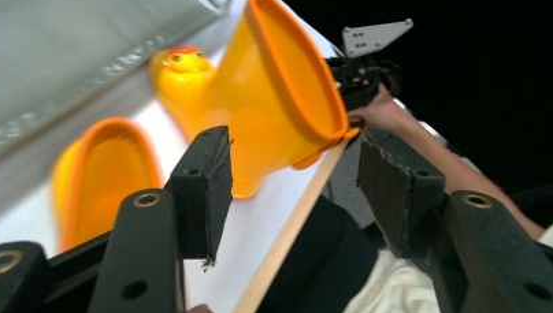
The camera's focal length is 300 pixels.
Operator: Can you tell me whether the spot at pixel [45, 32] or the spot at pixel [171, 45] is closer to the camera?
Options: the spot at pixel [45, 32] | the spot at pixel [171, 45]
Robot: the spot at pixel [45, 32]
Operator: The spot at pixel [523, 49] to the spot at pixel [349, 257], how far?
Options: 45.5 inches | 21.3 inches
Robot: 45.5 inches
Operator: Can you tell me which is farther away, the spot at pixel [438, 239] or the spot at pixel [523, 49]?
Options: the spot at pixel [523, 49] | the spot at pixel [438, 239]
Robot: the spot at pixel [523, 49]
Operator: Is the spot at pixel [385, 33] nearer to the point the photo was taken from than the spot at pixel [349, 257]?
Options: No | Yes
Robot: Yes
